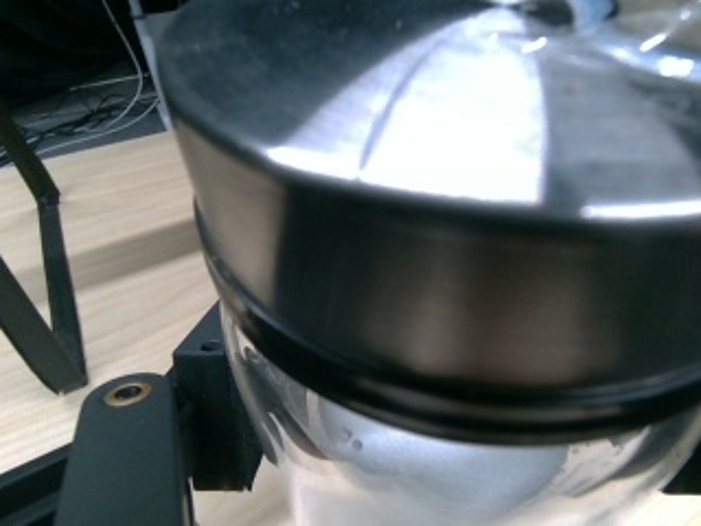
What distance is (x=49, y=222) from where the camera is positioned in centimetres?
34.9

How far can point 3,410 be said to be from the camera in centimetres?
22.5

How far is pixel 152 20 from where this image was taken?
64.11 inches

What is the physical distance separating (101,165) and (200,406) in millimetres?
395

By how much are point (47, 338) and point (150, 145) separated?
0.265 m

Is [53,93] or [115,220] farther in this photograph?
[53,93]

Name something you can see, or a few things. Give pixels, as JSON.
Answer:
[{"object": "metal lid", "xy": [496, 198]}]

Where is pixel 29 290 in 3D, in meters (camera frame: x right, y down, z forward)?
(-0.183, 0.016, 0.288)

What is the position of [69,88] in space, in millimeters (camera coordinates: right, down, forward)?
(-1057, -658, 1881)

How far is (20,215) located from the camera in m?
0.356

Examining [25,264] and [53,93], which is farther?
[53,93]

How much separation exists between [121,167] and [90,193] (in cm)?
4.1

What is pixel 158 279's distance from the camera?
0.292 m

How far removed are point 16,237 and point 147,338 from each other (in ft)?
0.497

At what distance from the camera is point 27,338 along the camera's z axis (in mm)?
207

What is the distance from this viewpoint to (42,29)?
1720 millimetres

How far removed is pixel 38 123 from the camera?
75.02 inches
